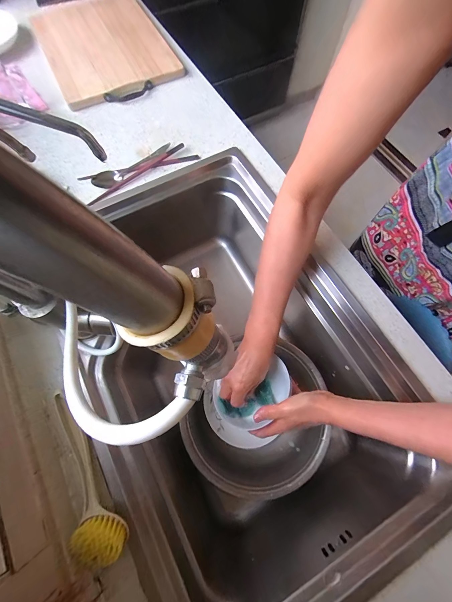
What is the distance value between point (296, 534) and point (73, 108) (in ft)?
3.024

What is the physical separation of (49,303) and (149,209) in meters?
0.280

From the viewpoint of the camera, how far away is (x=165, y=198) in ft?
1.645

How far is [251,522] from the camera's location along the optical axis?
469 millimetres

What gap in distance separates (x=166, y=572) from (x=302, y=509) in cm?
23.6

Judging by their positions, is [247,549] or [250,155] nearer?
[247,549]

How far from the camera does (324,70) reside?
171.4 centimetres

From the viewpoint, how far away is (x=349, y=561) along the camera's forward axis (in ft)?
1.017

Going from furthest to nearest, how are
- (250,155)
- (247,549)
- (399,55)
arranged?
(250,155), (247,549), (399,55)

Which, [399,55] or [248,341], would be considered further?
[248,341]

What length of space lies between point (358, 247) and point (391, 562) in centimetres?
55.6

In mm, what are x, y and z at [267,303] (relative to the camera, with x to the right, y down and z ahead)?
(64, 4, 392)

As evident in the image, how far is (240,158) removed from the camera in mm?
520

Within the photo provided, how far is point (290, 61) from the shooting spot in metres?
1.501

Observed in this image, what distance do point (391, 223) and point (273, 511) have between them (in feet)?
2.002

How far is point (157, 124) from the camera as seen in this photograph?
55.6 cm

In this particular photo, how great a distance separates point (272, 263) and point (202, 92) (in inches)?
19.66

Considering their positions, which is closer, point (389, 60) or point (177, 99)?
point (389, 60)

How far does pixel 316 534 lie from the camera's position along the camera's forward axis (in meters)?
0.365

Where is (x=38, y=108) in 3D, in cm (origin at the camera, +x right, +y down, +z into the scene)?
(-44.1, -45.4, 60.1)

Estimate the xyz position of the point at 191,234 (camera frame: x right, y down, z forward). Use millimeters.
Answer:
(-79, -152, 581)

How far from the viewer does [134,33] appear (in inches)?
26.17

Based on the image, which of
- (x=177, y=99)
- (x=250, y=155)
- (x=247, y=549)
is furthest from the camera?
(x=177, y=99)
